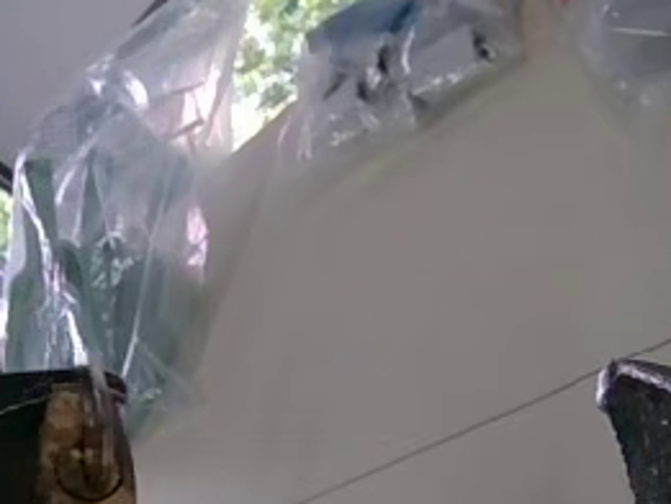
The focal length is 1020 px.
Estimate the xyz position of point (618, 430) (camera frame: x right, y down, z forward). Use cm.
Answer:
(2.8, 1.8, 10.6)

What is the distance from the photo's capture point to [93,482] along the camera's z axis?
129 millimetres

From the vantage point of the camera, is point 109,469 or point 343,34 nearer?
point 109,469

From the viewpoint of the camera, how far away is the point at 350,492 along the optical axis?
35.0cm

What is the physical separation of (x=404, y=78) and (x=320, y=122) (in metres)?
0.053

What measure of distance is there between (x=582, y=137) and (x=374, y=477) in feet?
0.456

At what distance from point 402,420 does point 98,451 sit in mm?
231

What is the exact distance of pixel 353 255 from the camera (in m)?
0.470

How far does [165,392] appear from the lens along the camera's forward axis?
1.790 ft

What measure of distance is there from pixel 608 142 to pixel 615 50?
0.030 m

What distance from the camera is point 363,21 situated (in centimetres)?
53.8

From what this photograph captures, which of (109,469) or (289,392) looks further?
(289,392)

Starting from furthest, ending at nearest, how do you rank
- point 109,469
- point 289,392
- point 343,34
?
1. point 343,34
2. point 289,392
3. point 109,469

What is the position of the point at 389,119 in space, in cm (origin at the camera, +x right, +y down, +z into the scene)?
(2.4, -6.2, 49.9)

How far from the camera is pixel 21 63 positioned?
0.840 metres

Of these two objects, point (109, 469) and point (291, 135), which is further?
point (291, 135)

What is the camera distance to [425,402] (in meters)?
0.349

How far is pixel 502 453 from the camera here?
0.986 ft

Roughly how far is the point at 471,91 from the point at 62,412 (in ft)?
1.207

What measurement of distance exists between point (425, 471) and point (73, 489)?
210mm

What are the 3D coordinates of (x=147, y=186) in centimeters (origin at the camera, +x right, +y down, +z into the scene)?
(-11.2, -3.9, 60.5)

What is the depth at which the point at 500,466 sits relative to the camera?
29.7cm

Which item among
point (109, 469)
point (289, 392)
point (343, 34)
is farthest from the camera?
point (343, 34)
